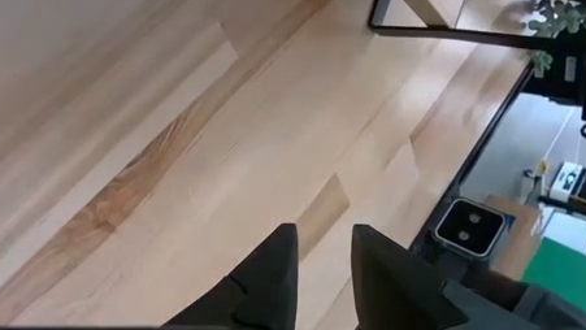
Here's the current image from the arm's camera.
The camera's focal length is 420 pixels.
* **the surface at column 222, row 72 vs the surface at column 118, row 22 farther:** the surface at column 222, row 72
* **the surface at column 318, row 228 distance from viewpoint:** 25.2 cm
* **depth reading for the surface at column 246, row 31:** 17.7 cm
